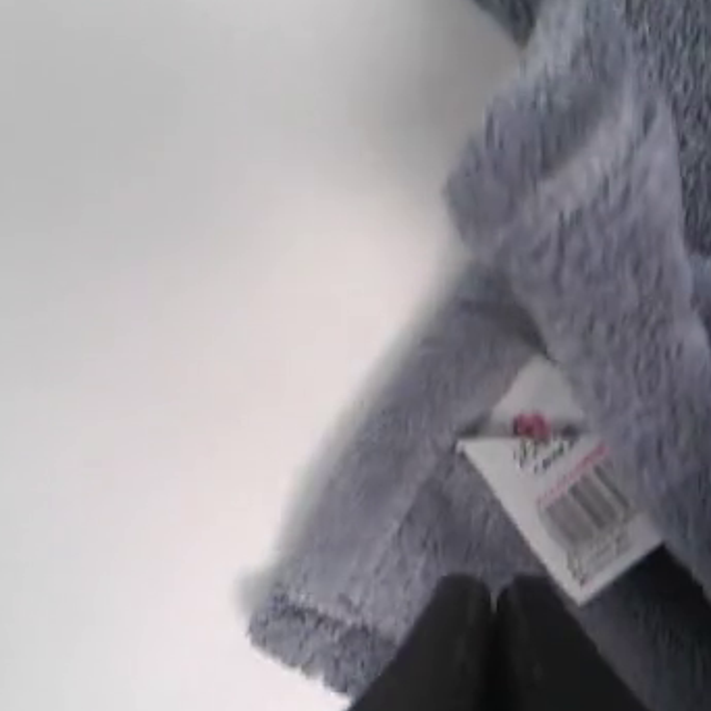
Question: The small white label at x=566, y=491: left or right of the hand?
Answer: Right.

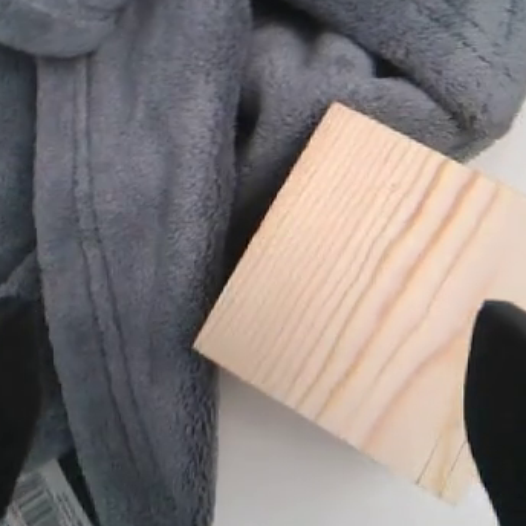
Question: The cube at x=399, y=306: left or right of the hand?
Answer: Right.

